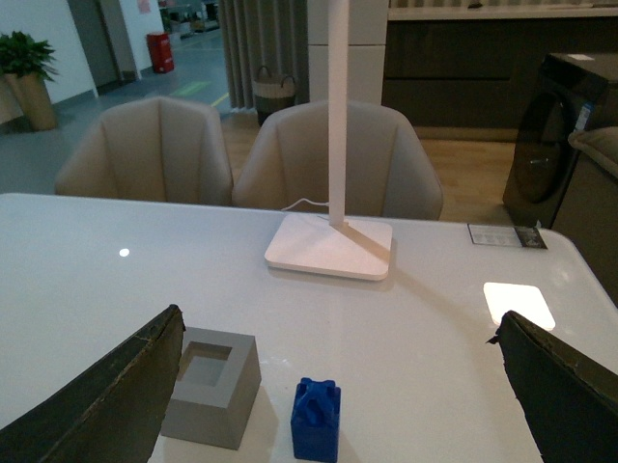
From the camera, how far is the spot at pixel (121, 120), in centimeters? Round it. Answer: Approx. 101 cm.
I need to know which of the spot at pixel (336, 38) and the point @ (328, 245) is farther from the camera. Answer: The point @ (328, 245).
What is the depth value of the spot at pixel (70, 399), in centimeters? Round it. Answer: Approx. 7 cm.
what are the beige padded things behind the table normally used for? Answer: Sitting on.
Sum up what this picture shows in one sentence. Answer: A gripper's view of a white table with a grey recessed block, a blue block and a white post on a flat base, with chairs behind it.
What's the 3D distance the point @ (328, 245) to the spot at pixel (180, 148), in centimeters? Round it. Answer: Approx. 55 cm.
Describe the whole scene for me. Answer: A white table holds a grey block with a square recess, a small blue block and a white stand with a tall post. Two dark gripper fingers come in from the lower corners. Behind the table are beige padded chairs, a potted plant and a black front-loading machine in an indoor room.
